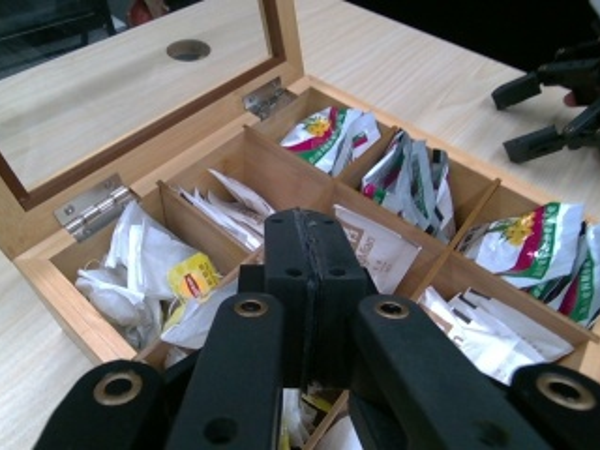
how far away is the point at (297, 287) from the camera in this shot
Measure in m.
The point at (297, 287) sits about 0.083 m away.
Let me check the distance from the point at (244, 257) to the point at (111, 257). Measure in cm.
The distance is about 6.4 cm.
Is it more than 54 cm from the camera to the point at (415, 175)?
no
